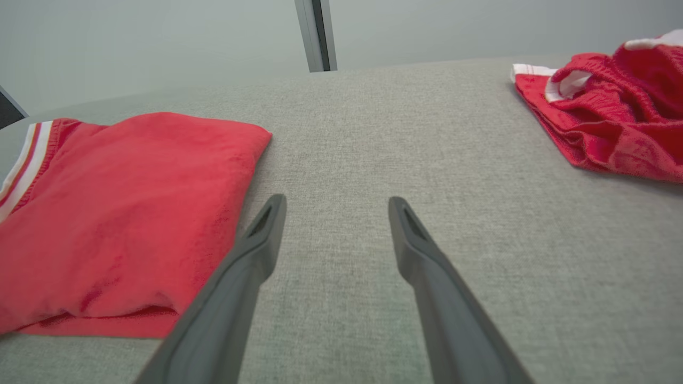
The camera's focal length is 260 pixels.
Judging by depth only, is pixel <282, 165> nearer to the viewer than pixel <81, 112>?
yes

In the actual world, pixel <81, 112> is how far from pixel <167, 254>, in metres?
~0.437 meters

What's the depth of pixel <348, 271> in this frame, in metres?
~0.132 meters

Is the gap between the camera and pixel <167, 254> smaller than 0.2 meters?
yes

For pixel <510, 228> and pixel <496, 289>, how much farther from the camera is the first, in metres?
~0.020 meters

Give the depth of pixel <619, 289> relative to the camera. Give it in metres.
~0.111 meters

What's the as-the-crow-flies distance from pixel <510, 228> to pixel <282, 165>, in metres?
~0.152 meters

